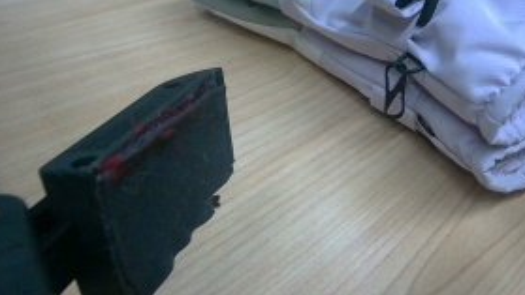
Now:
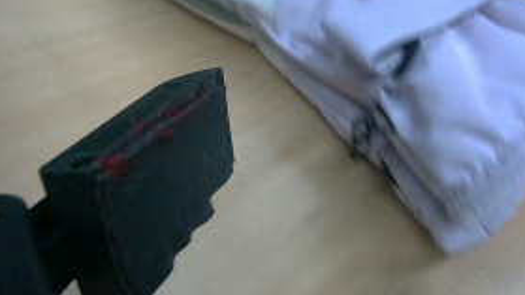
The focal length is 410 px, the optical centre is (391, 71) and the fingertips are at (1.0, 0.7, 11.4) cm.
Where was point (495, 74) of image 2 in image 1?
[514, 10]
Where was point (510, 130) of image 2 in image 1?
out of view
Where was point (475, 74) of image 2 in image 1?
[494, 12]
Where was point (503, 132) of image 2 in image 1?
out of view
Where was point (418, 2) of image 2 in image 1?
out of view
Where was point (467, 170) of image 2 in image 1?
[494, 83]
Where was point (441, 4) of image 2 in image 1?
out of view
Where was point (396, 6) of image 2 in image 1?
out of view
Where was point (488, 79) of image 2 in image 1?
[507, 15]
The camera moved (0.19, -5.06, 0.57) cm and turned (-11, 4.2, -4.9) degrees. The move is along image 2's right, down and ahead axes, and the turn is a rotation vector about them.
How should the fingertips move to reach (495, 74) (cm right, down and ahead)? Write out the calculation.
In image 1: (514, 10)
Lens distortion: small
With the camera's turn undone = (514, 10) rotated by (11, -4.2, 4.9) degrees = (495, -62)
Shift in y = -62 - 74 = -136 px
Pixels from centre = -62 - 71 = -133 px
Depth = (focal length * move down - pixels from centre * move ahead) / shift = (410 * (-5.06) - (-133) * 0.57) / (-136) = (-2074.6 - (-75.81)) / (-136) = -1998.79 / (-136) = 14.7 cm
Right of the camera = (x - centre x) * depth / focal length = (495 - 391) * 14.7 / 410 = 3.7 cm
Down from the camera = (y - centre y) * depth / focal length = (74 - 71) * 14.7 / 410 = 0.1 cm
From the fingertips = (right, down, depth) - fingertips = (3.7, 0.1, 14.7) - (1.0, 0.7, 11.4) = (2.7, -0.6, 3.3) cm
Would closing now pinch that exact spot? no
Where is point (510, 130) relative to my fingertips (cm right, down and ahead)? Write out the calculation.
In image 1: out of view, so can't triangulate
Depth by eye: about 13.4 cm
Right of the camera = (x - centre x) * depth / focal length = (510 - 391) * 13.4 / 410 = 3.9 cm
Down from the camera = (y - centre y) * depth / focal length = (130 - 71) * 13.4 / 410 = 1.9 cm
From the fingertips = (right, down, depth) - fingertips = (3.9, 1.9, 13.4) - (1.0, 0.7, 11.4) = (2.9, 1.2, 2.0) cm
Would closing now pinch that exact spot? no
